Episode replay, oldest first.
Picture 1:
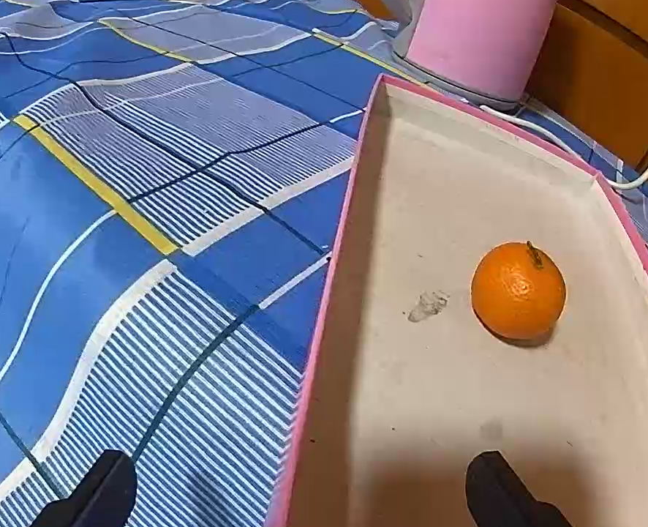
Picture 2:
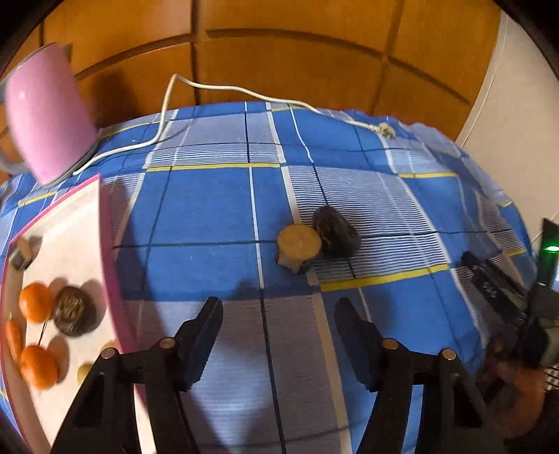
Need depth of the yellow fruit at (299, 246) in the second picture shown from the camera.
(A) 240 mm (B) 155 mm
(B) 155 mm

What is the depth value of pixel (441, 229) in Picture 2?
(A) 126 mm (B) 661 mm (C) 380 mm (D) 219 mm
(D) 219 mm

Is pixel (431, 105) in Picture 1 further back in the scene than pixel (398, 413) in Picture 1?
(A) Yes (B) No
(A) Yes

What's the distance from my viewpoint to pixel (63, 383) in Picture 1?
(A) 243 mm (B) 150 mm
(B) 150 mm

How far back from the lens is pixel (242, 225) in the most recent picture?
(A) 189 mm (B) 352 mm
(A) 189 mm

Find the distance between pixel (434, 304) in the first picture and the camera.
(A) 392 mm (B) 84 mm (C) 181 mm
(C) 181 mm

